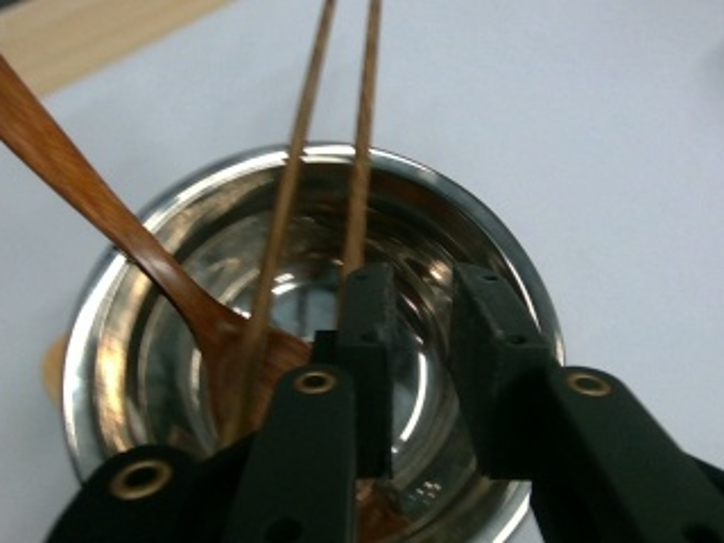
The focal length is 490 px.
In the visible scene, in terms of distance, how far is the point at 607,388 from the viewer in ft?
0.224

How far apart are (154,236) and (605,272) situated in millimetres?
182

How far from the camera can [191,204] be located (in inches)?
6.13

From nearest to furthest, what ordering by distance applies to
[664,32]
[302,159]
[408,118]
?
[302,159] < [408,118] < [664,32]

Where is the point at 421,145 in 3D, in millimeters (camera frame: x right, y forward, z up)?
(29, 234, 60)

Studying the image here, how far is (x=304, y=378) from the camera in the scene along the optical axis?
72mm

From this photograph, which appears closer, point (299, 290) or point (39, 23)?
point (299, 290)

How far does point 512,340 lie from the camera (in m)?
0.078

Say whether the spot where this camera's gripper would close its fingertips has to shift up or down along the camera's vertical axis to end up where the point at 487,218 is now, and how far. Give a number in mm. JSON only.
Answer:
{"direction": "up", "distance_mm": 25}

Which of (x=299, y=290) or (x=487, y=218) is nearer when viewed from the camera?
(x=487, y=218)

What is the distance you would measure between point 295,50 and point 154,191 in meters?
0.104

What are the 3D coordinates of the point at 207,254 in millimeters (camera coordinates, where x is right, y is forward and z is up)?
(-52, 165, 6)

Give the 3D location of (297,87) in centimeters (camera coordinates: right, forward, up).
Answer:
(-3.2, 24.2, 9.1)

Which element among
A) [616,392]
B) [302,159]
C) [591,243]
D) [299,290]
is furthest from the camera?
[591,243]

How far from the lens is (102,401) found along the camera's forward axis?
13.1cm

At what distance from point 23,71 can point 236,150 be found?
0.131 m

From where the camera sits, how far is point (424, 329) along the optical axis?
0.185 m

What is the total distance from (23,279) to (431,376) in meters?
0.159

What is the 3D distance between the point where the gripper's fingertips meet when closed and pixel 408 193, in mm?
64

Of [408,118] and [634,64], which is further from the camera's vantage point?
[634,64]

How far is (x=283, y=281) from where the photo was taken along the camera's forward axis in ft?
0.636

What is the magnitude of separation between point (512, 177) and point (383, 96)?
0.248 ft

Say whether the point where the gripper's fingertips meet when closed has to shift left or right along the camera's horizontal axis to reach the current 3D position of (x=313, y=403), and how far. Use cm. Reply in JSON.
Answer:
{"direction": "left", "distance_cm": 2.0}

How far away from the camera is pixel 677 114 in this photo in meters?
0.259

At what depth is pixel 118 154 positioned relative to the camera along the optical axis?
21.7cm

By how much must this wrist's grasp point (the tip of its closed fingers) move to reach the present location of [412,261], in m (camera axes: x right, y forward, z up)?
(0.005, 0.067, 0.011)

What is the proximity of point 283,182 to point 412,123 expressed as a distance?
0.104m
